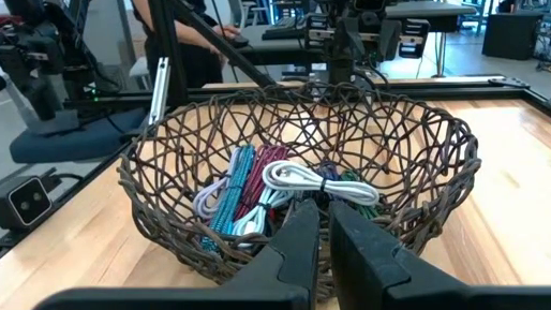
Question: Give the depth of pixel (383,234) relative to the camera. A rough figure will do. Reply in plain English.
Answer: It's 0.08 m away.

Question: Q: distance between pixel (473,78) and pixel (388,262)? A rough figure will do. Reply in plain English.
Answer: About 0.86 m.

Question: Is pixel (473,78) out past 1 m from the camera? Yes or no?
Answer: no

